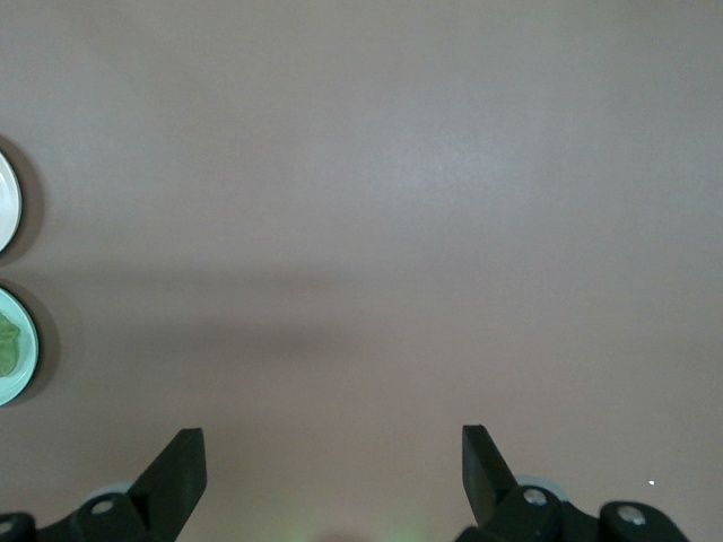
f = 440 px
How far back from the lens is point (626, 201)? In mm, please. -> 605 millimeters
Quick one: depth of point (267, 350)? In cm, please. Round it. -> 64 centimeters
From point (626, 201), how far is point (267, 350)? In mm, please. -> 551 millimeters
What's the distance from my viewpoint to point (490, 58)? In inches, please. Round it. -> 23 inches
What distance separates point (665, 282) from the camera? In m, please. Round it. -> 0.62 meters
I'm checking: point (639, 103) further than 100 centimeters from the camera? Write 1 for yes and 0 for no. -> 0
